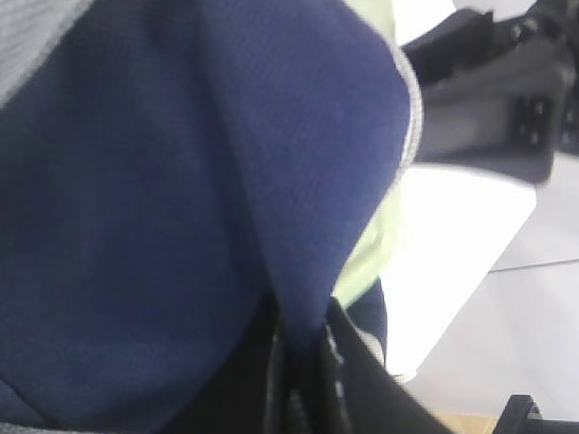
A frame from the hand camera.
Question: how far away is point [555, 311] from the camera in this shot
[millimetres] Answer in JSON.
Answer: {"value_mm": 880}

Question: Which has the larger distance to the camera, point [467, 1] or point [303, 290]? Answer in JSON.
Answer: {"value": "point [467, 1]"}

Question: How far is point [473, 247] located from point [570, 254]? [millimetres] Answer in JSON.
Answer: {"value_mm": 296}

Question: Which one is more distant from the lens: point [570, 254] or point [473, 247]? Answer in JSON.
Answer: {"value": "point [570, 254]"}

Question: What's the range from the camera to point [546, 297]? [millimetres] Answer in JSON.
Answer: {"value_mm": 878}

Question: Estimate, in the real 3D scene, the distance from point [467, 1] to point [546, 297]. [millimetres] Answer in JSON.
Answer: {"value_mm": 495}

